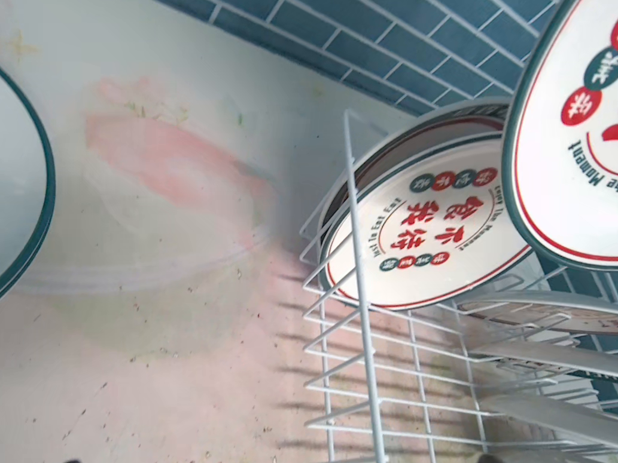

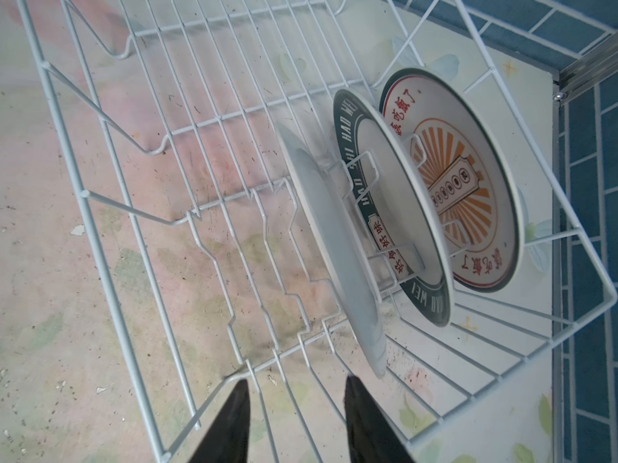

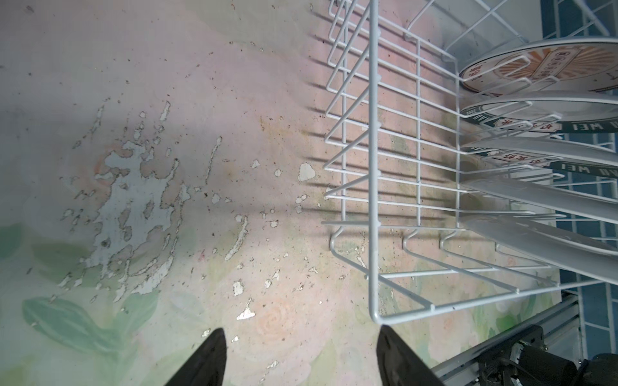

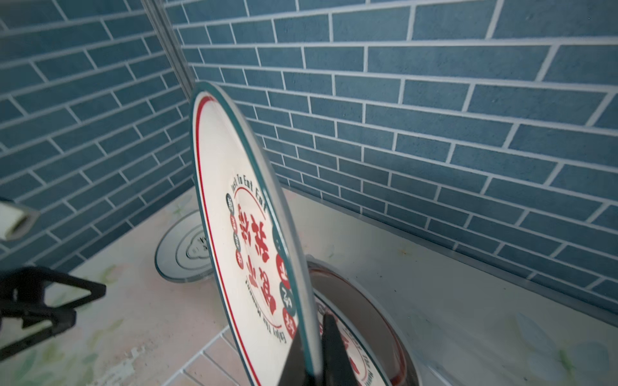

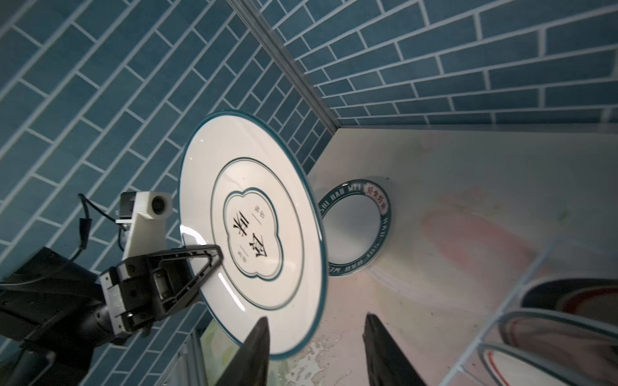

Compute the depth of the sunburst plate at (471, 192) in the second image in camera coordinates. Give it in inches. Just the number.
7.9
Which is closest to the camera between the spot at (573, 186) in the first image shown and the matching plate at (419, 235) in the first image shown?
spot at (573, 186) in the first image shown
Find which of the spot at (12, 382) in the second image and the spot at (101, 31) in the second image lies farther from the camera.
spot at (101, 31) in the second image
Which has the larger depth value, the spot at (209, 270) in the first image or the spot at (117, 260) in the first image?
spot at (209, 270) in the first image
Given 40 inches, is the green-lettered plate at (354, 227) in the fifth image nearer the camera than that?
Yep.
